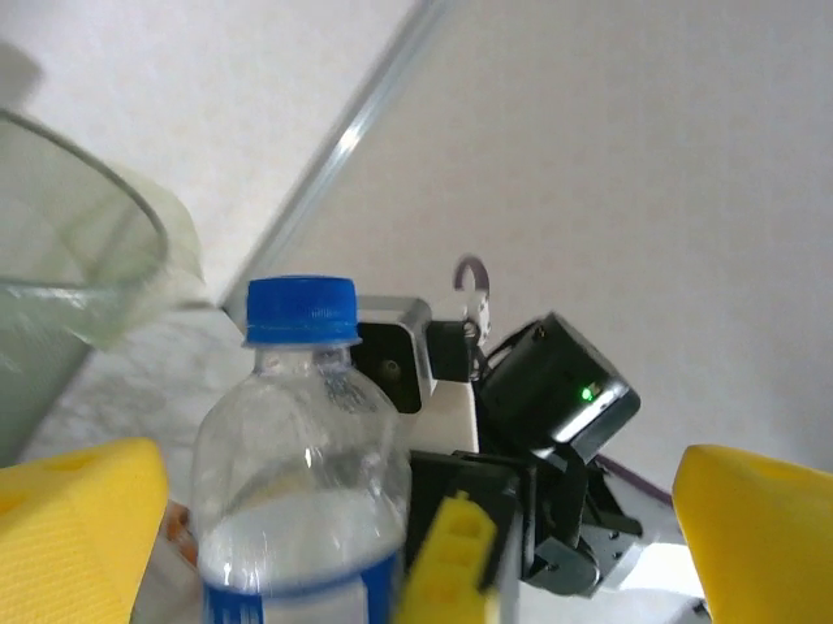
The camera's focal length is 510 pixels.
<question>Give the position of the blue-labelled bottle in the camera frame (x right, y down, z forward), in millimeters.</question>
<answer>(-28, 41, 126)</answer>
